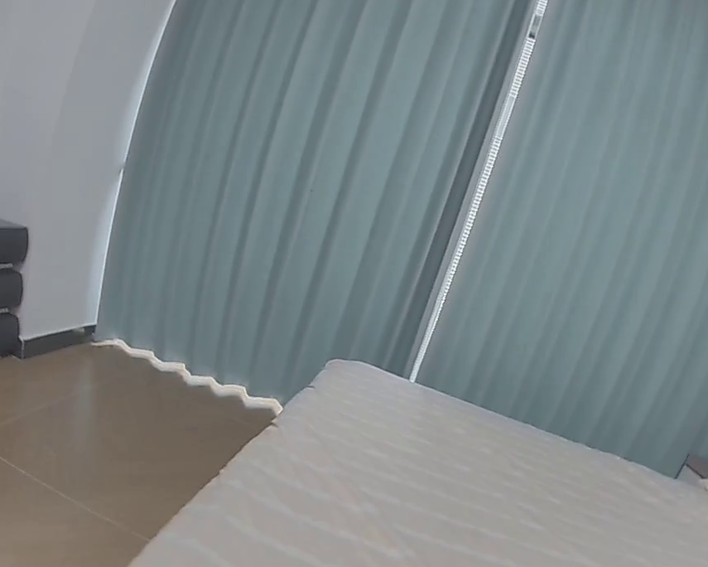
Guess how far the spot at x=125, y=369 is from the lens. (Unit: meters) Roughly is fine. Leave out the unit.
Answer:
1.9
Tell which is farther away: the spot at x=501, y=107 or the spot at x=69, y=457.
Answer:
spot at x=501, y=107
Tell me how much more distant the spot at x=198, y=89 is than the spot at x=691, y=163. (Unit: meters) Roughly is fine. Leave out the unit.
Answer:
0.3
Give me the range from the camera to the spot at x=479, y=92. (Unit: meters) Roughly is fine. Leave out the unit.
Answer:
1.7
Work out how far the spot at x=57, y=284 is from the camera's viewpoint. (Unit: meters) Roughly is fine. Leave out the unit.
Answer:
1.7
